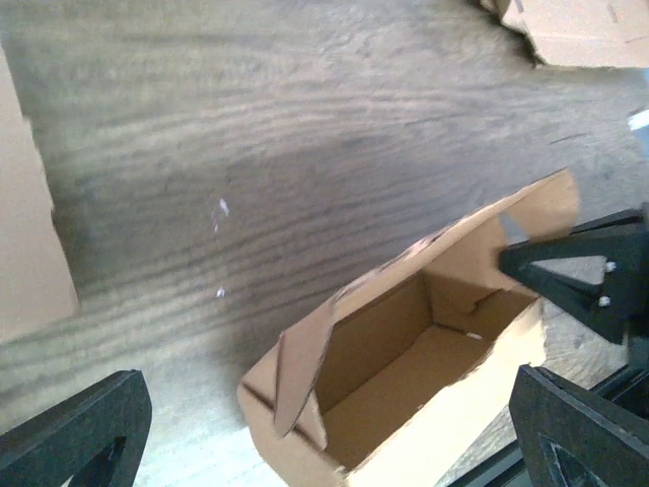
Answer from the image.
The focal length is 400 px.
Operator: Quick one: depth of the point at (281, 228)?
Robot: 30.9 centimetres.
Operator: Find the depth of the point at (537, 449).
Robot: 8.4 centimetres.
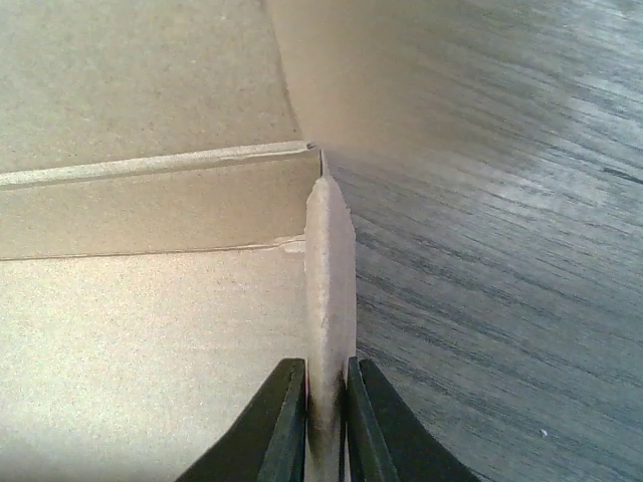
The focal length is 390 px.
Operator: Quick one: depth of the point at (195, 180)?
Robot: 16.0 centimetres.
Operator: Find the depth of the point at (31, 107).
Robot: 17.4 centimetres.
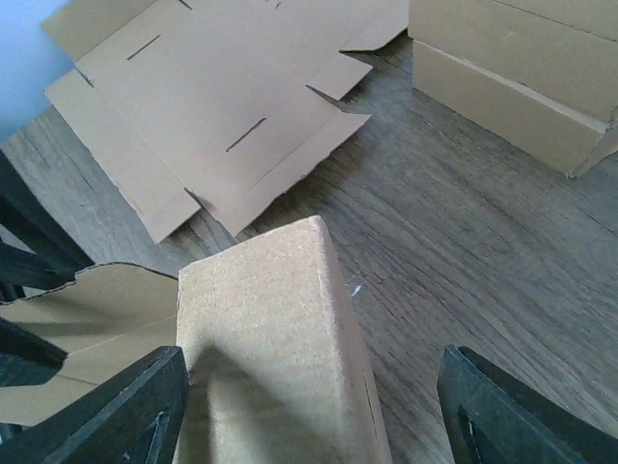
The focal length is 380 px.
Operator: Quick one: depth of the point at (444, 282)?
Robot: 31.4 centimetres.
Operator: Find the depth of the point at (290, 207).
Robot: 37.8 centimetres.
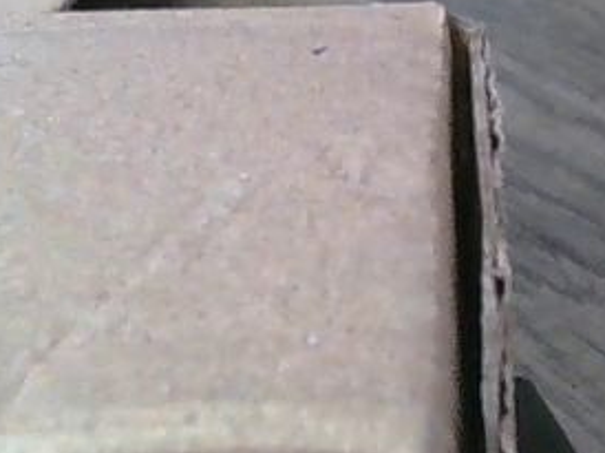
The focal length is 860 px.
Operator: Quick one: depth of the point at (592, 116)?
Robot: 19.4 centimetres.
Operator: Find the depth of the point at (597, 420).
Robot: 16.5 centimetres.
